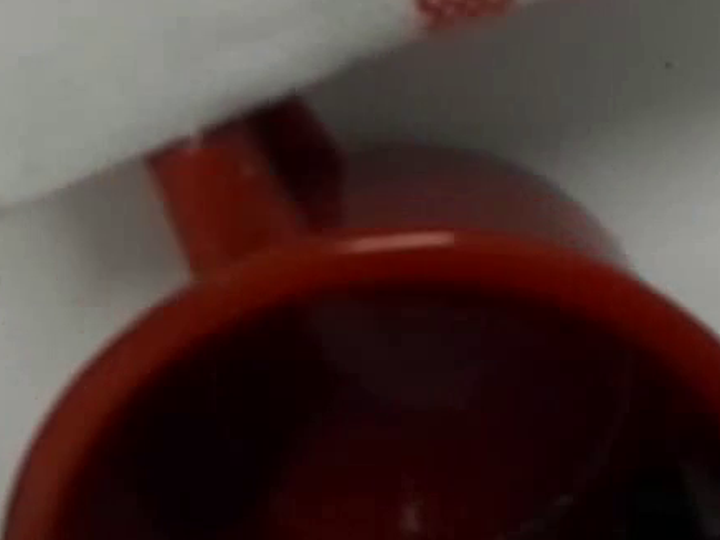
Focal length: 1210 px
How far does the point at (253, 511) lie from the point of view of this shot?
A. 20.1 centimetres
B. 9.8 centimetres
A
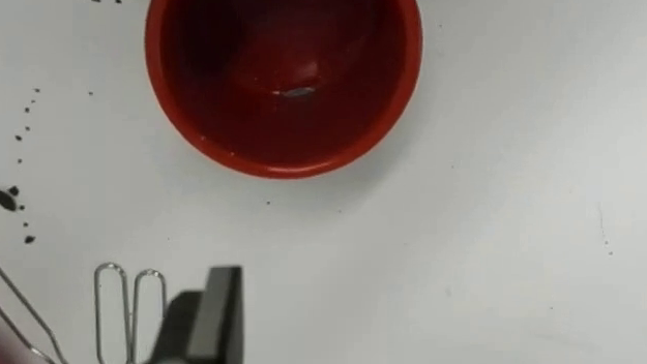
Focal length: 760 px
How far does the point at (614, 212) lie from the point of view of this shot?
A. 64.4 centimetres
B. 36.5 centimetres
B
